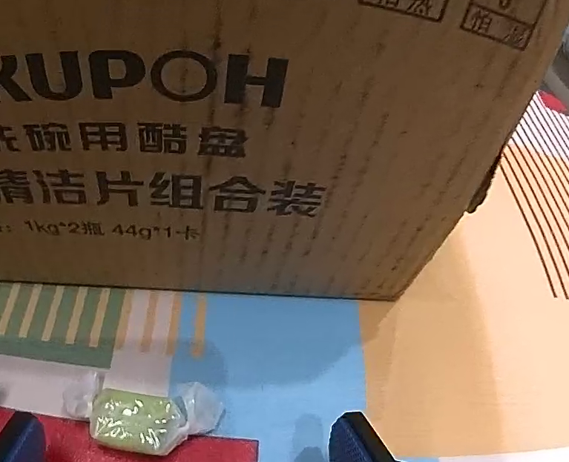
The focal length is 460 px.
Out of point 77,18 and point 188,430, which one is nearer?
point 77,18

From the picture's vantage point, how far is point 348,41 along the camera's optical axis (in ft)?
0.27

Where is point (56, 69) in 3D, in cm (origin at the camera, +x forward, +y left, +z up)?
(8.0, 4.4, 3.4)

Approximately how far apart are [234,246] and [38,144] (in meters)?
0.06

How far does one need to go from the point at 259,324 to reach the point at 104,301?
0.05 m

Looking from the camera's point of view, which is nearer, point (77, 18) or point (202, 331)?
point (77, 18)

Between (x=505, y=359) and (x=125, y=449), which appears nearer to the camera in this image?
(x=125, y=449)

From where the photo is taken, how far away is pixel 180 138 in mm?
100

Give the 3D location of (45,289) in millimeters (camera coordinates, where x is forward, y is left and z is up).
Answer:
(145, 84, -20)

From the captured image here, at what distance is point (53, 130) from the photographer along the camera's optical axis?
0.303ft

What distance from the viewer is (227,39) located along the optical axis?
0.08m

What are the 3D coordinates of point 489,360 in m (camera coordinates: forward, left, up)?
(0.163, -0.083, -0.047)

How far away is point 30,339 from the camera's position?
5.23 inches

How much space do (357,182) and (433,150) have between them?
0.02 metres

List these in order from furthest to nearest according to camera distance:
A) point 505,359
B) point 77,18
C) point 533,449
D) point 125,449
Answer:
point 505,359 → point 533,449 → point 125,449 → point 77,18

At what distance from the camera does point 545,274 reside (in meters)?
0.20

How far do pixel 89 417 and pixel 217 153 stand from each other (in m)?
0.09

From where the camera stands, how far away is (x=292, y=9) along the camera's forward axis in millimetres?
77

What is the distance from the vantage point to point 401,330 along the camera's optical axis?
0.16 metres

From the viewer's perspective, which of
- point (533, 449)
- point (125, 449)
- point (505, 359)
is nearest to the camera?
point (125, 449)

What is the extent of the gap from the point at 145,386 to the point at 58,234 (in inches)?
2.15

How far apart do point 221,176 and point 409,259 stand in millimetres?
70

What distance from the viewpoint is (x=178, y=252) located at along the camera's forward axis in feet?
0.44
